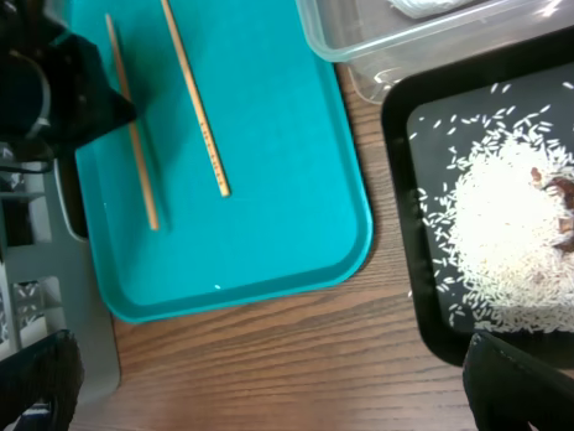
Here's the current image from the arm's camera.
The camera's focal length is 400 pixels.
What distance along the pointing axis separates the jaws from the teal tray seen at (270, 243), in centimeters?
23.5 cm
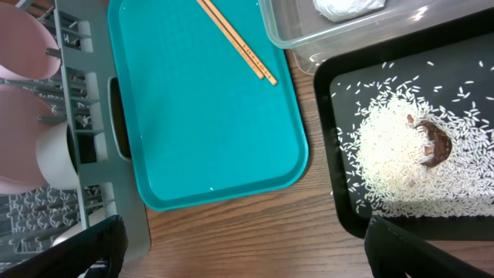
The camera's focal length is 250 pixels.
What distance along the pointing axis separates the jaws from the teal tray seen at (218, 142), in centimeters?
26.2 cm
